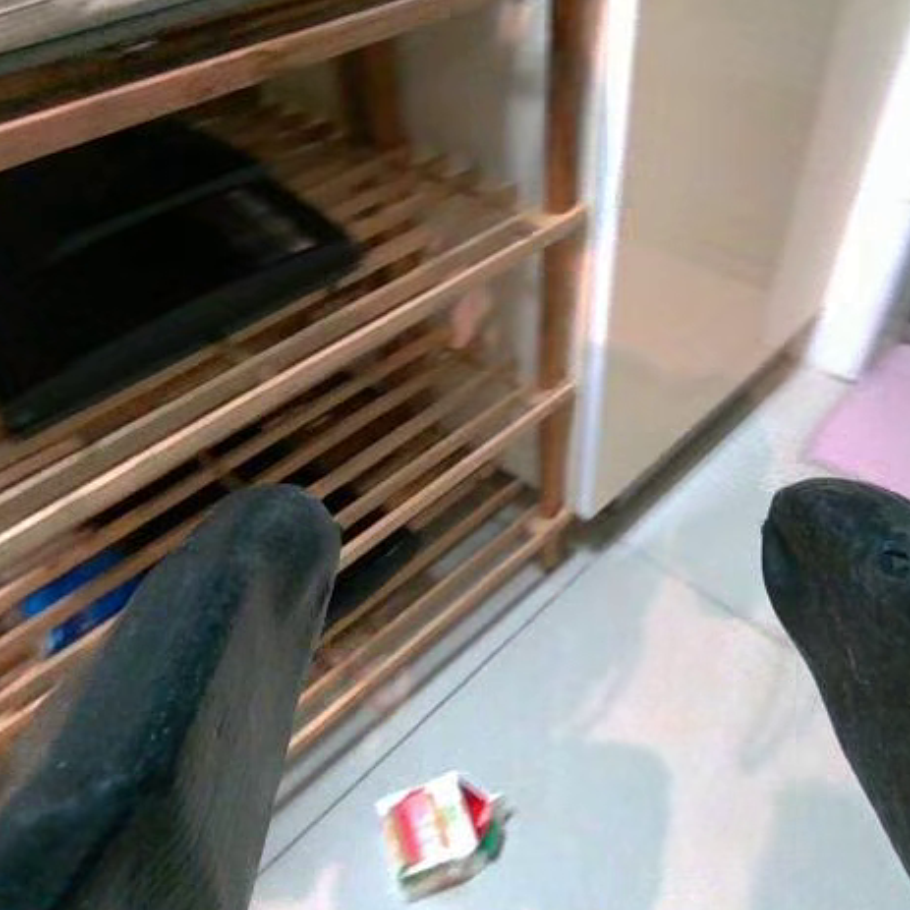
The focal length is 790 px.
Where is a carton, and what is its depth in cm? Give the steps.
Location: (439, 832)
Opposite edges: (427, 780), (465, 881)
Span in the image = sqrt((465 - 427)^2 + (881 - 780)^2) = 108 px
Actual span: about 9.6 cm
Distance = focal length * actual span / span in the image = 790 * 9.6 / 108 = 70.2 cm
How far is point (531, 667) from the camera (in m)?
0.867
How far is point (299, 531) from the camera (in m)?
0.090
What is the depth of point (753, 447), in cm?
109.5
